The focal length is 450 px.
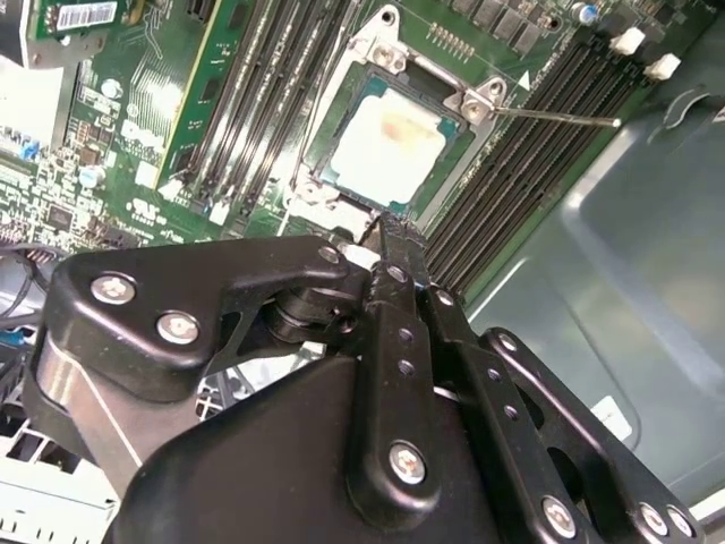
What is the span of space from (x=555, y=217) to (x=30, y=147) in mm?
253

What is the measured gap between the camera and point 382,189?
216 mm

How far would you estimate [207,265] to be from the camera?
0.284ft

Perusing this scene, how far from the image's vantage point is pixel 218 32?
0.160 meters

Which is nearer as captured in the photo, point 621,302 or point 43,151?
point 621,302

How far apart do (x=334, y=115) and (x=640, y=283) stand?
0.144 metres

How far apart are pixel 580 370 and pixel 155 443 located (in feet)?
0.535

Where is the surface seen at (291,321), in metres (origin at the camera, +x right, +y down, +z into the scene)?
(-0.016, 0.012, 0.107)

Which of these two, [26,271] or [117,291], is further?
[26,271]

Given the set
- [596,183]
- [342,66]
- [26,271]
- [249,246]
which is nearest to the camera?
[249,246]

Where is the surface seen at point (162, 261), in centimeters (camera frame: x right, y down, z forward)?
(-3.6, -0.2, 8.1)

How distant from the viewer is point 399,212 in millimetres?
226

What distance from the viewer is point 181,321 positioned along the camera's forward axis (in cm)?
7.0

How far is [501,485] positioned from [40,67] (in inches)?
6.61

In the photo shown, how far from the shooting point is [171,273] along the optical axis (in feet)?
0.260

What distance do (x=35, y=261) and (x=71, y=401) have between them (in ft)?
0.745

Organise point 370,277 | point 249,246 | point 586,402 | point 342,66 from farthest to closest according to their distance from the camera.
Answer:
point 342,66 → point 586,402 → point 370,277 → point 249,246

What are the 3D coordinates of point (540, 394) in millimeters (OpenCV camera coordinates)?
(43, 30, 106)

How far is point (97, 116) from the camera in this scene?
203 mm

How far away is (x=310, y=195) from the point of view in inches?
8.58

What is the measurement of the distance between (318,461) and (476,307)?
0.209m

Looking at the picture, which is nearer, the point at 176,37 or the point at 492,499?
the point at 492,499

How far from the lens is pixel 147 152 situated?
21.3cm
